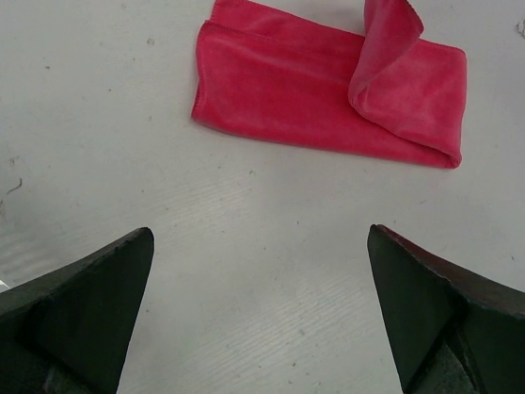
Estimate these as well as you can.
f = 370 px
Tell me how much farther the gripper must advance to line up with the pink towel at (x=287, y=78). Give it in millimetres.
264
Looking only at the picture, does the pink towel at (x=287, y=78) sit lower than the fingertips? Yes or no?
No
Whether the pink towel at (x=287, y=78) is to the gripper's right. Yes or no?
Yes
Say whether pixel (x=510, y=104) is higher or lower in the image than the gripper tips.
Higher
